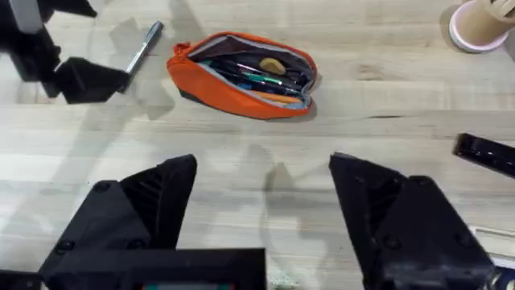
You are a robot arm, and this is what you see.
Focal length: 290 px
- Set the gripper width for the bag: how wide is it (meters)?
- 0.116 metres
- Quick question, how long is the bag (meters)?
- 0.212 metres
- Could you tell me how far apart the bag at [241, 76] and the pink-rimmed cup at [476, 24] really are (meters)?
- 0.337 metres
- Range to the green accent (meters)?
- 0.449 metres
